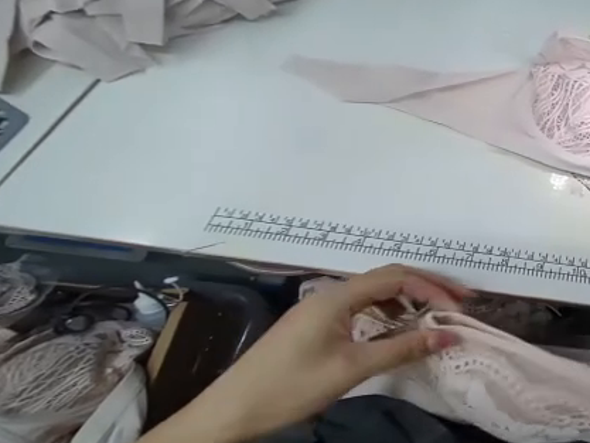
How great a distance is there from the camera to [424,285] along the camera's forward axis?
269 millimetres

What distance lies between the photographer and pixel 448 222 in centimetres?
32.0

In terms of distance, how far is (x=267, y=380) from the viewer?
0.245 meters

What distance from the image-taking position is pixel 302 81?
395 mm

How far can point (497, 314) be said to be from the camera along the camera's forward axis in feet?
1.321

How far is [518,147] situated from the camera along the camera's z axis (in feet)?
1.036

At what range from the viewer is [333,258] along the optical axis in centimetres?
33.8

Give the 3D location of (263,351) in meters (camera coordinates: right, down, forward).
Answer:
(-0.011, 0.081, 0.255)

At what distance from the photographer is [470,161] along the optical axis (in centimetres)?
32.7

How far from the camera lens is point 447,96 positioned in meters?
0.354
